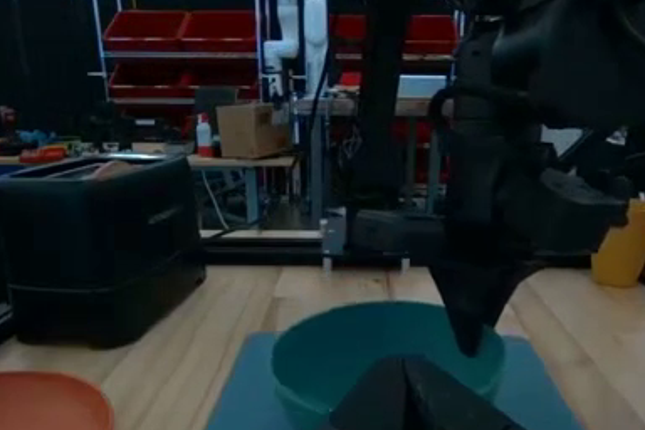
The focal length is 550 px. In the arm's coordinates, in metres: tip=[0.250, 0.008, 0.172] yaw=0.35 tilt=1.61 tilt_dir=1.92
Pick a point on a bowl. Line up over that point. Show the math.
Bowl: at (328, 350)
Going straight down, the gripper lands: below the image
Offset right in the image ≈ -0.033 m
Offset up in the image ≈ 0.285 m
Image right, in the arm's axes = (cos(yaw), sin(yaw)) = (cos(0.35), sin(0.35)) = (0.939, 0.343)
Image up, in the arm's axes = (-sin(yaw), cos(yaw)) = (-0.343, 0.939)
Move = offset right · image right + offset up · image up = -0.033 · (0.939, 0.343) + 0.285 · (-0.343, 0.939) = (-0.129, 0.256) m
Goal = tip + move = (0.250, 0.008) + (-0.129, 0.256) = (0.121, 0.264) m
Distance to move = √((-0.129)² + 0.256²) = 0.287 m
Lined up already (within 0.02 m)? 0.287 ≥ 0.02, so no
